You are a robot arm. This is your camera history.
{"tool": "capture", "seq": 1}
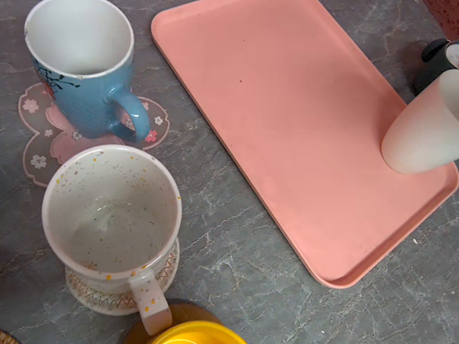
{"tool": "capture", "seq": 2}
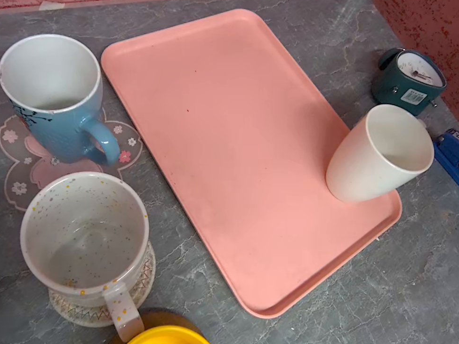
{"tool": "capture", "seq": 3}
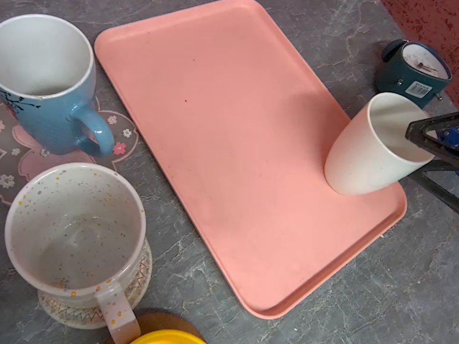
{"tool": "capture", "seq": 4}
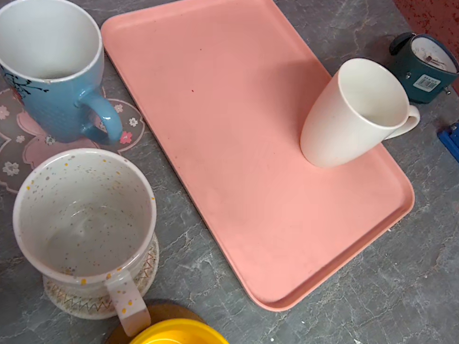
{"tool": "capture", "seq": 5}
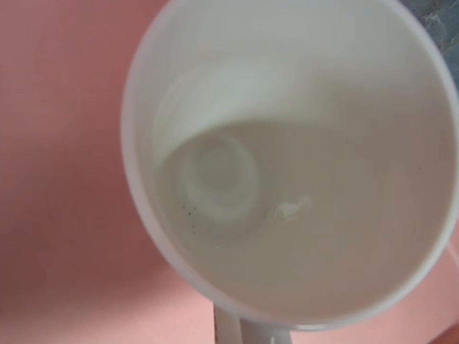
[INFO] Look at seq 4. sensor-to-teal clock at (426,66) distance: 0.468 m
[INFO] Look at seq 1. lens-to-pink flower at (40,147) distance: 0.310 m
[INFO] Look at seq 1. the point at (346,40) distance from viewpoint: 0.497 m
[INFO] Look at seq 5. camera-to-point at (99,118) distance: 0.167 m
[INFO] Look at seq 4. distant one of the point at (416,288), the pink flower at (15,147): the point at (416,288)
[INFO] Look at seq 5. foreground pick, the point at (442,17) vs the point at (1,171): the point at (1,171)
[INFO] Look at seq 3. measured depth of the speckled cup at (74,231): 0.286 m
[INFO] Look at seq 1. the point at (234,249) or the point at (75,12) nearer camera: the point at (75,12)
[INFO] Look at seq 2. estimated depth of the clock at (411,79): 0.485 m
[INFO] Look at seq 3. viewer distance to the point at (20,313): 0.258 m
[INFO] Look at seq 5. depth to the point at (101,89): 0.170 m
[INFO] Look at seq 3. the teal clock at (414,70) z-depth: 0.472 m
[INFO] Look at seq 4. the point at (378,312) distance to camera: 0.350 m
